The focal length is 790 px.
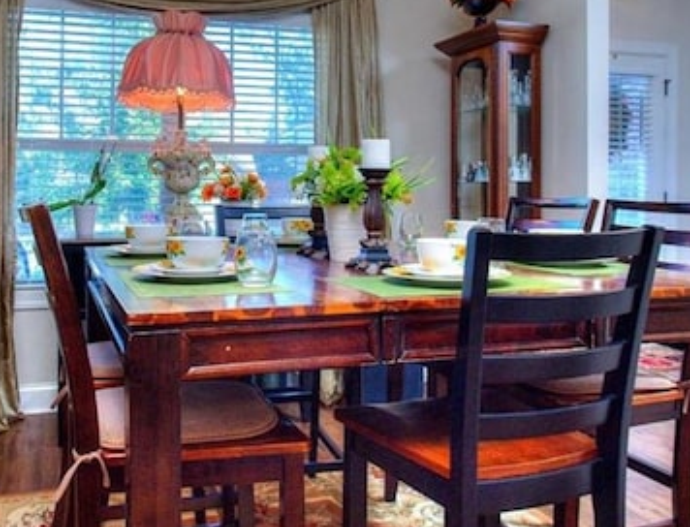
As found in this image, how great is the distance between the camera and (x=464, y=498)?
1365 millimetres

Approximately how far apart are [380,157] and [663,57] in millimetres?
4468

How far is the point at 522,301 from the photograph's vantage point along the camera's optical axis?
1323mm

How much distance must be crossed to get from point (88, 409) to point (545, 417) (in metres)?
0.87

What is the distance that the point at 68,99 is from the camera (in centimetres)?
400

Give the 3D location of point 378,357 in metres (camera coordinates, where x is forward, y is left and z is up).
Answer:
(1.47, -0.06, -0.17)

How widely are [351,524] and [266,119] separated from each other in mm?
2979

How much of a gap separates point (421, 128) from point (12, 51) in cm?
223

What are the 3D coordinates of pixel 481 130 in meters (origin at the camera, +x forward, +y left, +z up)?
(4.19, -0.73, 0.71)

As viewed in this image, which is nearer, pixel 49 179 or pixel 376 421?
pixel 376 421

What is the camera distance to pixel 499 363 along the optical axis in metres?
1.34

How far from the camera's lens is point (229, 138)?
426 cm

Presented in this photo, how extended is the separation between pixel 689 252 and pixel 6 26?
168 inches

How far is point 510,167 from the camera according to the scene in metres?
4.04

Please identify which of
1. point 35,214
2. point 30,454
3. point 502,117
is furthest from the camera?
point 502,117

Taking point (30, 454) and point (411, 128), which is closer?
point (30, 454)

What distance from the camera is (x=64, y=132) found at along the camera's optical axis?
4008mm

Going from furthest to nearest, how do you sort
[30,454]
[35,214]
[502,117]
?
[502,117], [30,454], [35,214]

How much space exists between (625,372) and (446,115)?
3.36 meters

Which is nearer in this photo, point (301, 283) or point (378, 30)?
point (301, 283)

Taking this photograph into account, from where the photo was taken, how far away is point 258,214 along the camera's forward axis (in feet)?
12.0

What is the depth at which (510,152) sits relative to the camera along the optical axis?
159 inches

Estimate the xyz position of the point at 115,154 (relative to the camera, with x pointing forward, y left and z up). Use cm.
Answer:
(408, 119, 57)
